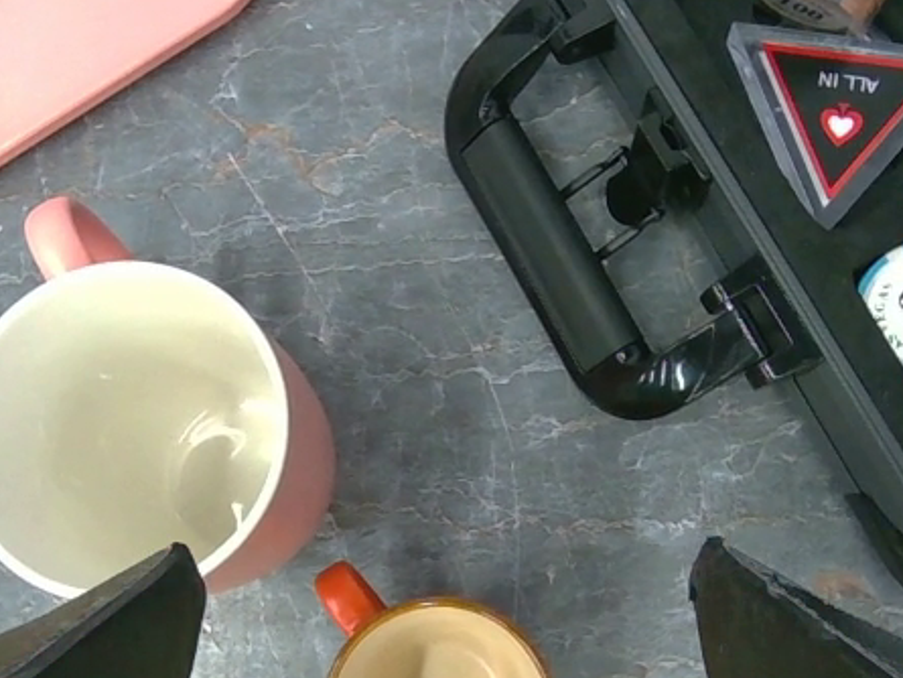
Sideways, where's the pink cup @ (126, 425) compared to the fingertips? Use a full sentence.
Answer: With respect to the gripper tips, the lateral displacement of the pink cup @ (126, 425) is 9.9 cm left.
